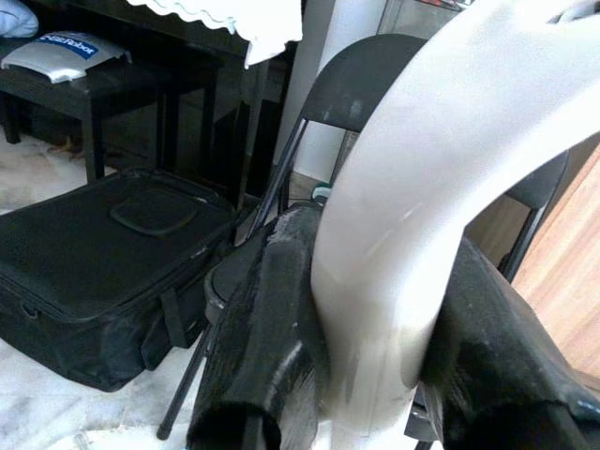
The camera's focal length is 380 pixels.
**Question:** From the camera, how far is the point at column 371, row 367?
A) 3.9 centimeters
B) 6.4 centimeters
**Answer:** B

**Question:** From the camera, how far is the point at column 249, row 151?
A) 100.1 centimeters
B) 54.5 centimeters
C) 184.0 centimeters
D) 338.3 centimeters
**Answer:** A

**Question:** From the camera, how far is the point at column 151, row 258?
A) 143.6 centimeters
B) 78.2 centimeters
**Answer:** B

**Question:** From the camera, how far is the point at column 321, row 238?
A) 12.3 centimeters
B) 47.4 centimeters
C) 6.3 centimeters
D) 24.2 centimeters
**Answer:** C

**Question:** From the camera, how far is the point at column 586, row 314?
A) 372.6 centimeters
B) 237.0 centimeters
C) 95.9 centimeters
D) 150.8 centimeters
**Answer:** C

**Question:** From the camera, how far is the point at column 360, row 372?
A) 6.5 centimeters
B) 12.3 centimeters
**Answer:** A

